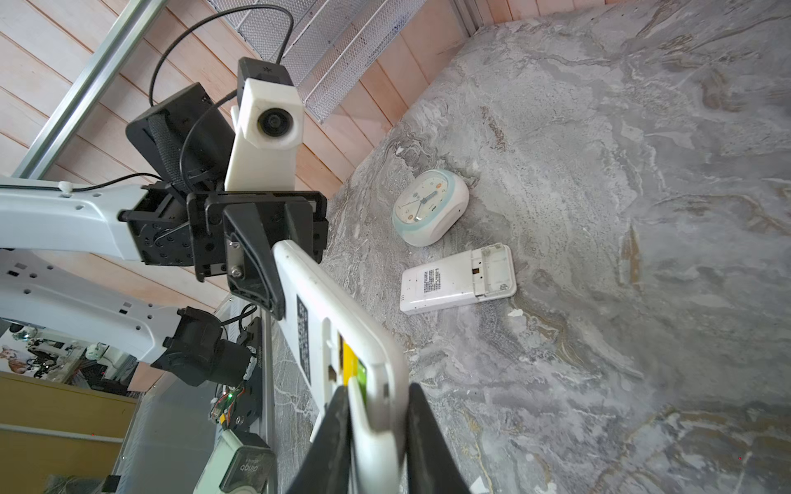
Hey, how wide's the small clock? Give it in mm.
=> roughly 102 mm
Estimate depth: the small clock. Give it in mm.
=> It's about 349 mm away.
